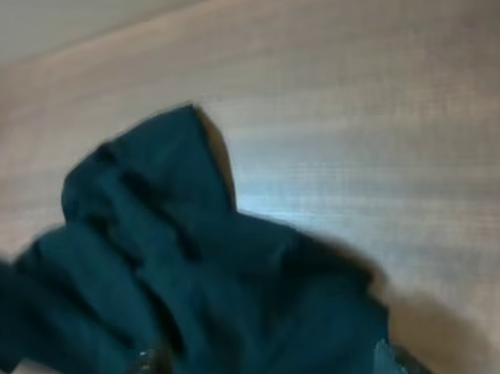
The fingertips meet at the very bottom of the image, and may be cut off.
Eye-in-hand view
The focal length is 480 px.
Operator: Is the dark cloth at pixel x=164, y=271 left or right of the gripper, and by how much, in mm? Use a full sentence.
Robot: The lateral offset of the dark cloth at pixel x=164, y=271 from the gripper fingertips is 103 mm to the left.
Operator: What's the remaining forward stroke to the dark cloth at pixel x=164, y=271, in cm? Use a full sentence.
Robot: Along where the gripper points, the separation between its tips and the dark cloth at pixel x=164, y=271 is 26.1 cm.
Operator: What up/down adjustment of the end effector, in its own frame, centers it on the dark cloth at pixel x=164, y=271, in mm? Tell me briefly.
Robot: You'd move 155 mm down.
